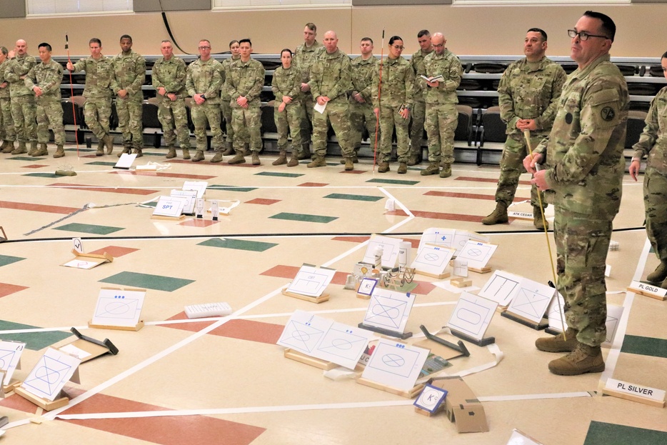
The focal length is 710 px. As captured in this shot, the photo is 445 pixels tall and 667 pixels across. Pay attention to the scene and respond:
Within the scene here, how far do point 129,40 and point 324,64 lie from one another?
3.45 metres

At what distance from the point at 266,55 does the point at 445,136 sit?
4.62 m

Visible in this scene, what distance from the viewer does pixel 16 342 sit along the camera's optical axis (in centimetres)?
308

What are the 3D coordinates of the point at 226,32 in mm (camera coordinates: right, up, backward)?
(-2181, 3855, -14409)

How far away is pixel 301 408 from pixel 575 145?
1.60 meters

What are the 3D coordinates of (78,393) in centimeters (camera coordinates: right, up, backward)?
(-108, -73, -301)

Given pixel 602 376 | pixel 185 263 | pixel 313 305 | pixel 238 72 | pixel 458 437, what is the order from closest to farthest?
pixel 458 437, pixel 602 376, pixel 313 305, pixel 185 263, pixel 238 72

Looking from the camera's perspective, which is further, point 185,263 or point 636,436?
point 185,263

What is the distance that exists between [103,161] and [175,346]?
8137 millimetres

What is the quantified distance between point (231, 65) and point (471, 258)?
6.64 m

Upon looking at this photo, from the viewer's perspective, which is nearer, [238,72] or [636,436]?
[636,436]

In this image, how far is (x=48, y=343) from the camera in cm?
357

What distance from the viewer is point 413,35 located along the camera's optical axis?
13.1m

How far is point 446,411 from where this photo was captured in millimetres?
2838

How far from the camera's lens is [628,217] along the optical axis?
6.95 m

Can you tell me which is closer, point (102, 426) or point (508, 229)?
point (102, 426)

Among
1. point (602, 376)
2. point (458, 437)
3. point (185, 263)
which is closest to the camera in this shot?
point (458, 437)

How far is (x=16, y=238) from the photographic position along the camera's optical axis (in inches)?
232

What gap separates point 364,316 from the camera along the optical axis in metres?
3.98

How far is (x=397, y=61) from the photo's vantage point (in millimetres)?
9635

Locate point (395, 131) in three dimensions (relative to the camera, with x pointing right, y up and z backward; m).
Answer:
(0.99, 1.46, -11.32)

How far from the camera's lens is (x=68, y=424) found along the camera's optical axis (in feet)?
9.03

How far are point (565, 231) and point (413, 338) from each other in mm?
964
